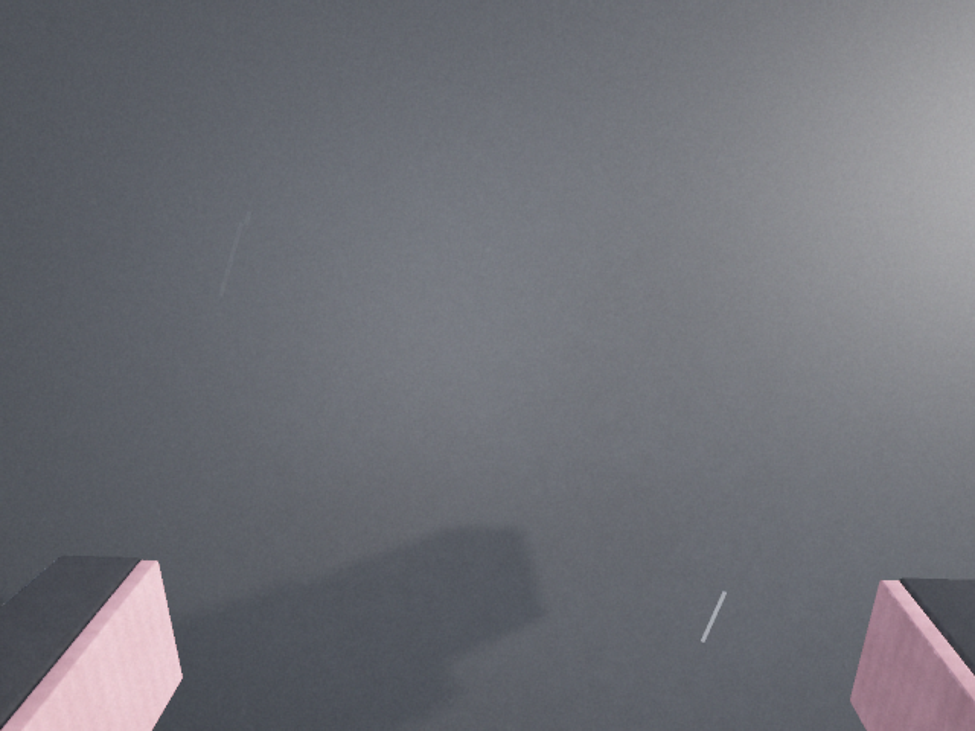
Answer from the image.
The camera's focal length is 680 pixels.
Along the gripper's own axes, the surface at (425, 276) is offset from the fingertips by 15 millimeters left, 31 millimeters up and 47 millimeters forward.
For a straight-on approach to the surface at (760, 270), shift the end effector 40 millimeters right and 32 millimeters up.
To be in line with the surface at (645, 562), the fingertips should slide 24 millimeters right.
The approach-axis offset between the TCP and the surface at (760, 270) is 48 millimeters.
